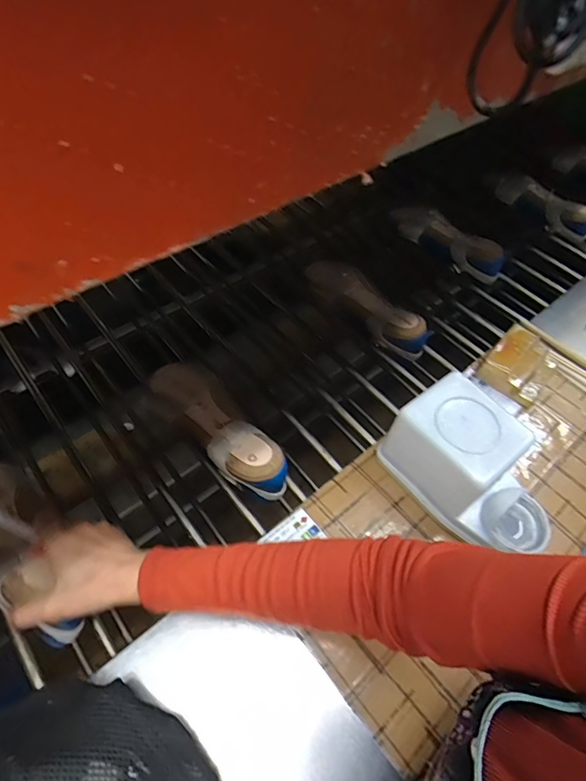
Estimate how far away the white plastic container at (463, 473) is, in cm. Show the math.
Endpoints: (402, 408), (550, 540)
True size ≈ 20.8 cm
Size in the image = √((550 − 402)² + (540 − 408)²) = 198 px
Focal length ≈ 430 px
Distance from the camera = focal length × true size ÷ size in the image = 430 × 20.8 ÷ 198 = 45.2 cm
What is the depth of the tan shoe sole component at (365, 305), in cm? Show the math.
Endpoints: (310, 264), (424, 349)
True size ≈ 23.2 cm
Size in the image = √((424 − 310)² + (349 − 264)²) = 142 px
Distance from the camera = focal length × true size ÷ size in the image = 430 × 23.2 ÷ 142 = 70.3 cm
